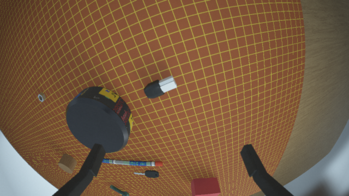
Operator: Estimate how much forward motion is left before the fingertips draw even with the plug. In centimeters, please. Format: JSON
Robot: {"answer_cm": 6.2}
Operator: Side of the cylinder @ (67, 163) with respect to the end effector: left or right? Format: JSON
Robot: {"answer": "left"}
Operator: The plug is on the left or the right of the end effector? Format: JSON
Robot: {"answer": "left"}
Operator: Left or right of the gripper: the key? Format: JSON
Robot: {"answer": "left"}
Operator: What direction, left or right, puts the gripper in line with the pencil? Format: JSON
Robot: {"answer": "left"}
